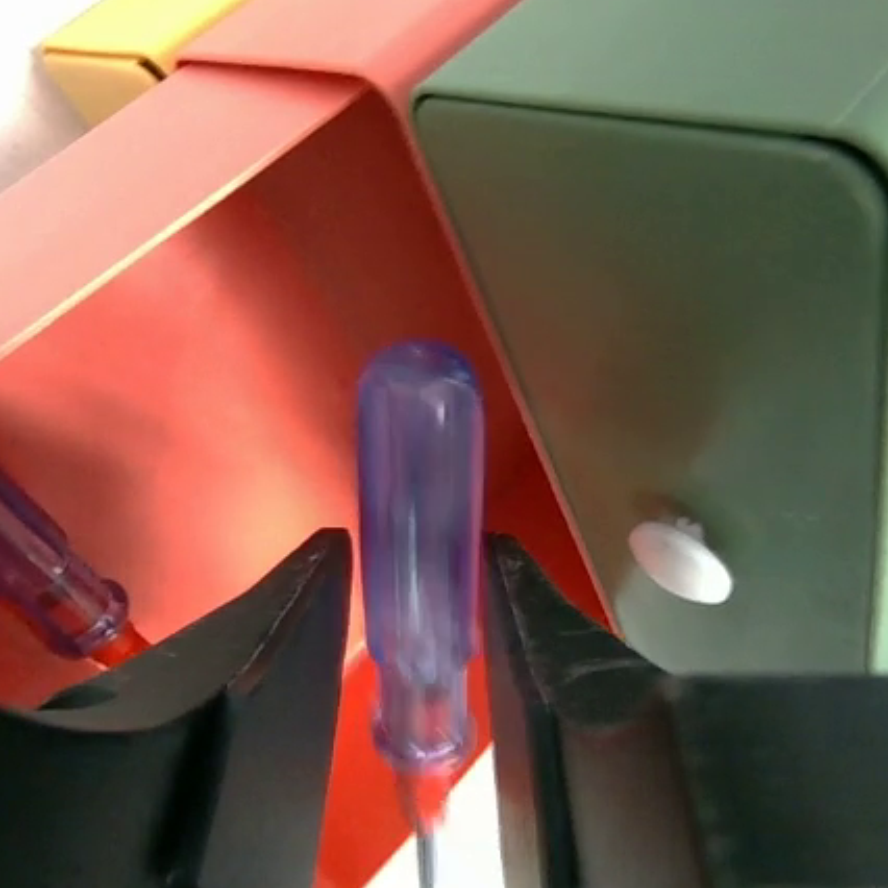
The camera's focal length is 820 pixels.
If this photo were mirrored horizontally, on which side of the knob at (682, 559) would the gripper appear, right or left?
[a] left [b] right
b
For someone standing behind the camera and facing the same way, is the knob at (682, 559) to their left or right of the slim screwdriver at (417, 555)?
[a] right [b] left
a
